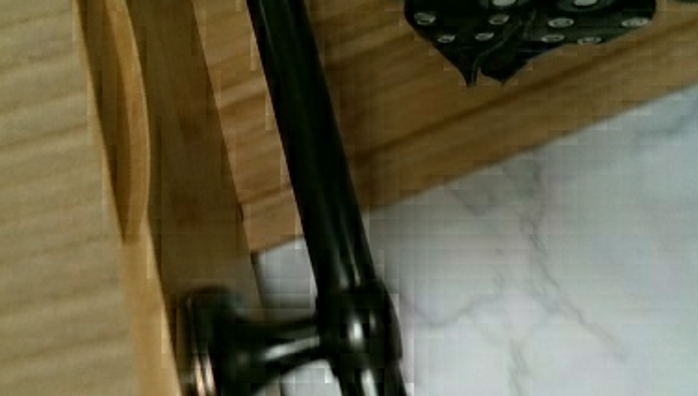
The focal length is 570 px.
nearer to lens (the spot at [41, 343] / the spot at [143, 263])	the spot at [143, 263]
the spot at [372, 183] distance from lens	10.6 in
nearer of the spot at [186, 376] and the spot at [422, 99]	the spot at [186, 376]
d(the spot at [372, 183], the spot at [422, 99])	1.8 in
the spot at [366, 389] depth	7.4 in
